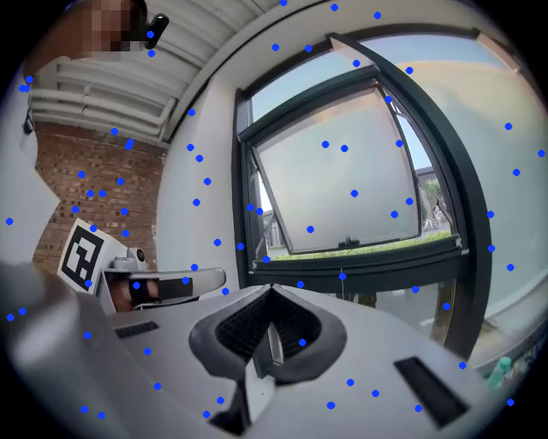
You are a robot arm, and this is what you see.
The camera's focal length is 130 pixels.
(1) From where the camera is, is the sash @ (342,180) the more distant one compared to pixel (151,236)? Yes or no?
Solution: No.
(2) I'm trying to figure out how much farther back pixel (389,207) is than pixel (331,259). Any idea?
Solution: 0.113 metres.
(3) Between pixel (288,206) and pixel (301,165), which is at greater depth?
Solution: Pixel (288,206).
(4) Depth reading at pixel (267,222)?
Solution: 0.804 metres.
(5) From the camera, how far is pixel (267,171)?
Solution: 0.833 metres.
